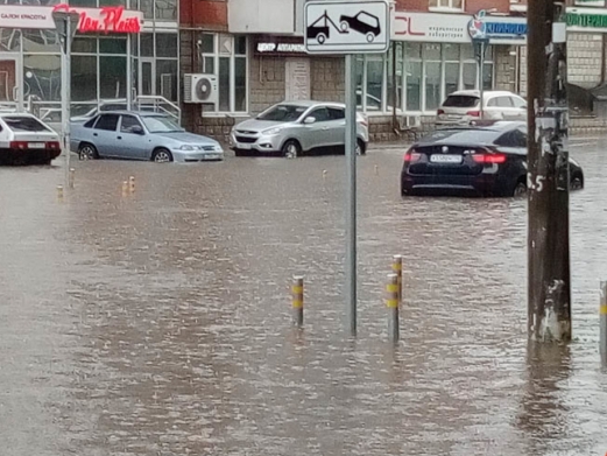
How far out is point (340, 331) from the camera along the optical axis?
1118 cm

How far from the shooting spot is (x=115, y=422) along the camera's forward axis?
799cm

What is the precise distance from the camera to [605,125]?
8.80 meters

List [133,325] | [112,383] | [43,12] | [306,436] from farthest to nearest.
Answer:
[43,12], [133,325], [112,383], [306,436]

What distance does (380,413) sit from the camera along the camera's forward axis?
825 cm

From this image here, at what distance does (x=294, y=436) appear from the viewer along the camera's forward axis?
7623mm

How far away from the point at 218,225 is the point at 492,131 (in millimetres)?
8120

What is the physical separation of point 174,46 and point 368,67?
9038 mm

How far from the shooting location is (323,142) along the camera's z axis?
43363 mm

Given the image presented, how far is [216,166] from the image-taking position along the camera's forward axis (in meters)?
36.9

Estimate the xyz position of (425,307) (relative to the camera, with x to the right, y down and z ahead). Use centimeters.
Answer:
(108, 70, 1272)

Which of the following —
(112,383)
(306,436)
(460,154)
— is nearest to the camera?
(306,436)

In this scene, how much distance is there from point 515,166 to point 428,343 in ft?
53.0

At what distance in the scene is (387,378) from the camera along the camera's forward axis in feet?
30.6

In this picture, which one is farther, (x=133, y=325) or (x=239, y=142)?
(x=239, y=142)

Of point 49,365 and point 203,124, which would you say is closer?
point 49,365

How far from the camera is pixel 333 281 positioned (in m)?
14.5

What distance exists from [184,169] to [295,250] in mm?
17992

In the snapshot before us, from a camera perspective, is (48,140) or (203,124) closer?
(48,140)

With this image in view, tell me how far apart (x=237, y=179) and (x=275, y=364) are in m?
22.1

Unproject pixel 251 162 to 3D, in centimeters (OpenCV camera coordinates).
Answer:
(-143, -178, 3924)

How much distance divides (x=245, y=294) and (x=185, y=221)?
8.02 meters

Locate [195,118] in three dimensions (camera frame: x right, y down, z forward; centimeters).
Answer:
(-364, -368, 4838)
